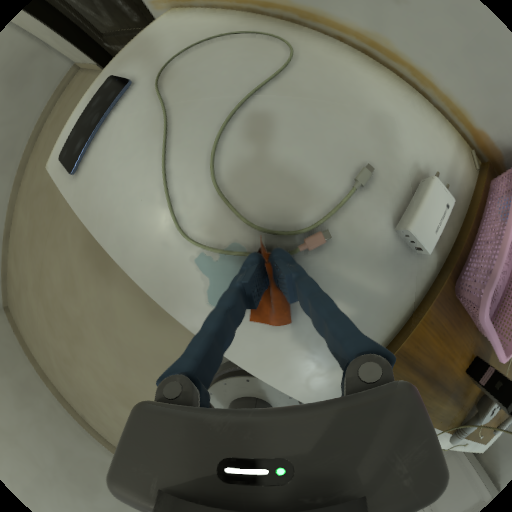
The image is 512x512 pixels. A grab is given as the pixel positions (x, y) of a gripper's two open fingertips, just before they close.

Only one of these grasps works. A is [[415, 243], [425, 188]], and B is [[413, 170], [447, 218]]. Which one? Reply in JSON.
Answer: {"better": "B", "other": "too_narrow"}

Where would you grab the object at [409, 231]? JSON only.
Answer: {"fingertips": [[392, 194], [443, 236]]}

